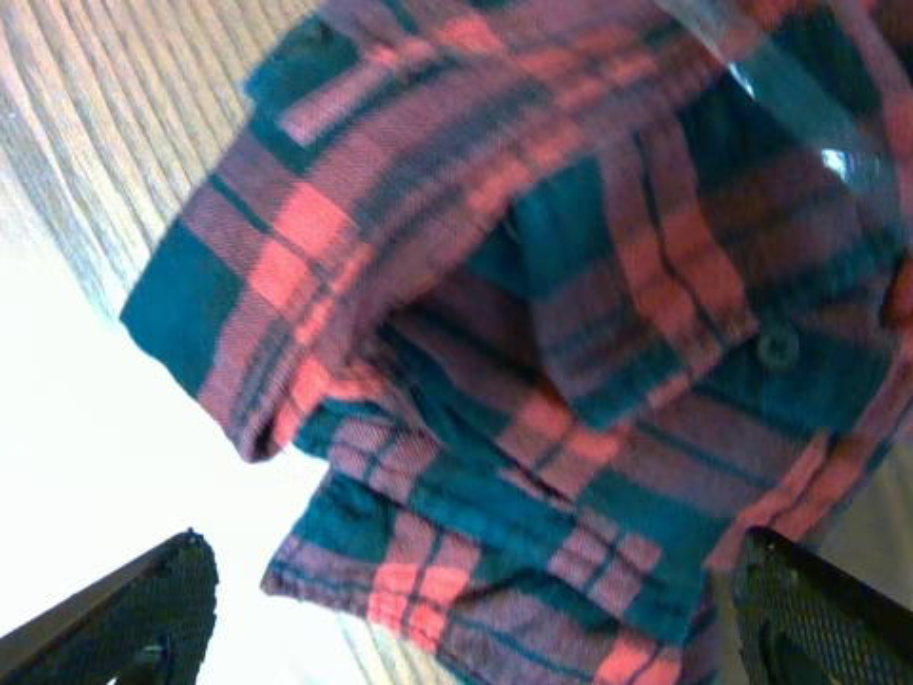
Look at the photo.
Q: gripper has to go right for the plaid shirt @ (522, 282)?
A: Yes.
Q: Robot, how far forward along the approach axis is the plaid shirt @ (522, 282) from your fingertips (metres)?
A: Around 0.064 metres.
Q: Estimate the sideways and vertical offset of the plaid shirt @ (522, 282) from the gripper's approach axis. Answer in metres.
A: Right 0.015 metres / up 0.022 metres.
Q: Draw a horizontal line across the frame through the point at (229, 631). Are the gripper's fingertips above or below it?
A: Above.
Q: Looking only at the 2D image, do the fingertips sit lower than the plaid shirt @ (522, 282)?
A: Yes.
